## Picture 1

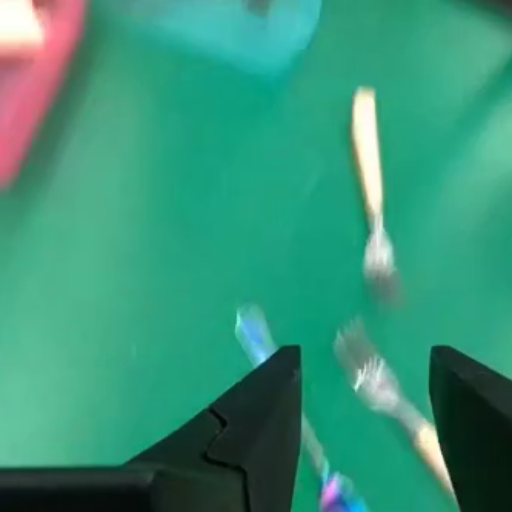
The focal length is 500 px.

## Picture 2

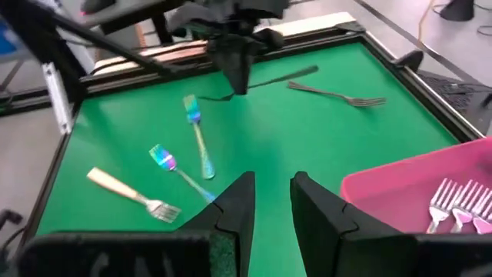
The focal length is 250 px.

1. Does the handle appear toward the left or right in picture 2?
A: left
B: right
A
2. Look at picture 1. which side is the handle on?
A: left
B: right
B
